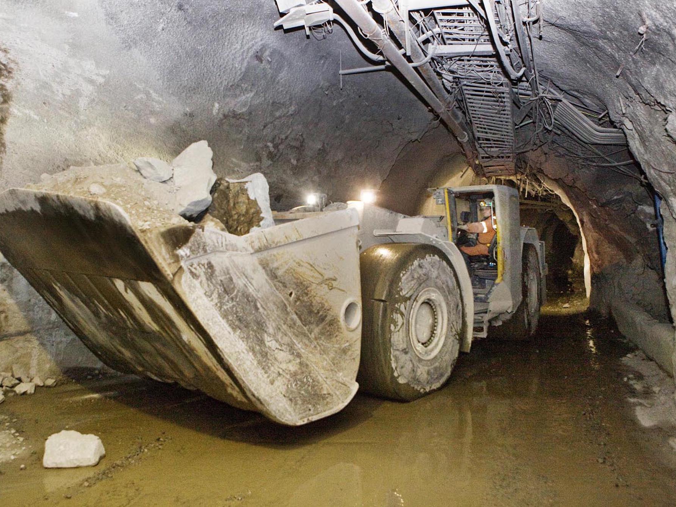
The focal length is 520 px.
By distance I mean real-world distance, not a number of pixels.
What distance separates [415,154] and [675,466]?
7.60 meters

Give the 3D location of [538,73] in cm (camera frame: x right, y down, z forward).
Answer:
(224, -201, 590)

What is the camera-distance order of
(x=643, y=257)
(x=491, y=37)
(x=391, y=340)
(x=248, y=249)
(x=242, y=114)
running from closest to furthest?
1. (x=248, y=249)
2. (x=391, y=340)
3. (x=491, y=37)
4. (x=242, y=114)
5. (x=643, y=257)

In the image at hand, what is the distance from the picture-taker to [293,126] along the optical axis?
7220mm

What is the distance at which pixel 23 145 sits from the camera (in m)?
4.56

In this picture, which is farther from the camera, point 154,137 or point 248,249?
point 154,137

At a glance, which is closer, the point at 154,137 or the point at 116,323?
the point at 116,323

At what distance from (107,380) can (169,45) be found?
341 centimetres

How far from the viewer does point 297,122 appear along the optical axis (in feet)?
23.8

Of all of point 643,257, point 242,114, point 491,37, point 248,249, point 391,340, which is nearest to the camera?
point 248,249

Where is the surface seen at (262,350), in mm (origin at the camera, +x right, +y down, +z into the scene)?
(-433, 554, 2977)

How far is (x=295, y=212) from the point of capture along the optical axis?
446 cm

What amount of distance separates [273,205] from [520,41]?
3668 millimetres

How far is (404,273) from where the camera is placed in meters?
4.18

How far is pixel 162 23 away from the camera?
5.23m

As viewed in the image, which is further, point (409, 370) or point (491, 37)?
point (491, 37)

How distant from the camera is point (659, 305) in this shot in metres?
7.96

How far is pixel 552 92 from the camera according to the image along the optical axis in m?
6.23

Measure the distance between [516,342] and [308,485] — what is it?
15.8 feet

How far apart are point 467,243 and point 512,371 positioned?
165 centimetres

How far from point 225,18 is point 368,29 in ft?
5.53

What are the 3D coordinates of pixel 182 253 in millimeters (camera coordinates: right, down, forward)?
(-784, 0, 2624)

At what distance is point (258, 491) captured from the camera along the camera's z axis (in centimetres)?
290
